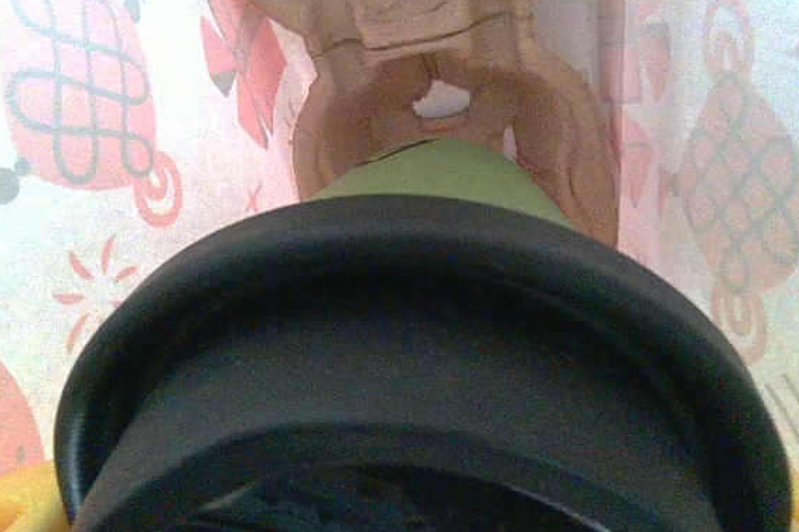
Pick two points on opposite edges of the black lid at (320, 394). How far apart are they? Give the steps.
Physical size ≈ 8.2 cm
Endpoints: (62, 394), (757, 394)
Apparent size = 757 - 62 = 695 px
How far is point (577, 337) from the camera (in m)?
0.06
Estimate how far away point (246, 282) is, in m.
0.06
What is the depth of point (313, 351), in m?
0.06
